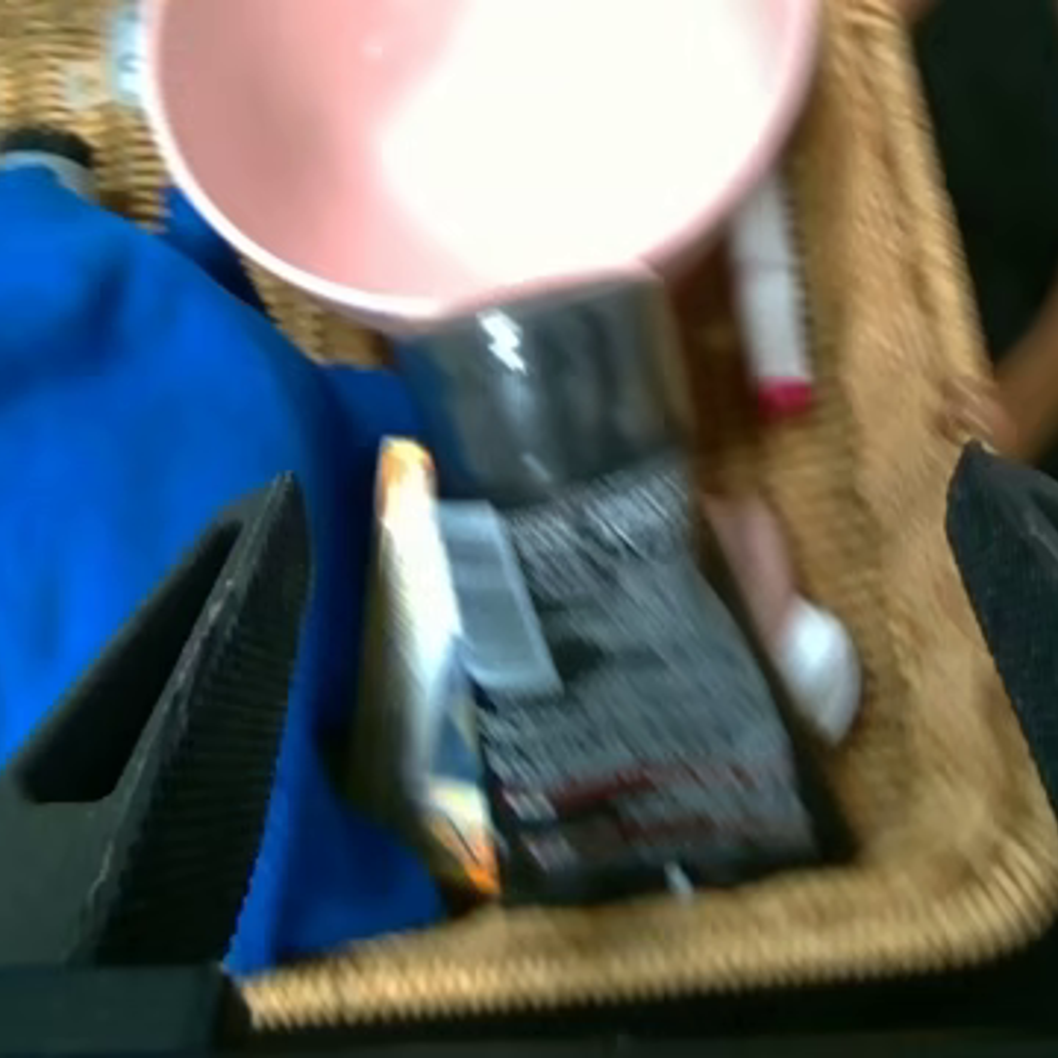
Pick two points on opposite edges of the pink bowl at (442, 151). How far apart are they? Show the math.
True size ≈ 13.4 cm
Edges: (171, 164), (768, 164)
Size in the image = 768 - 171 = 597 px
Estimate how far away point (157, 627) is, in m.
0.094
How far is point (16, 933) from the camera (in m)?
0.066
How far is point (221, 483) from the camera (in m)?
0.179
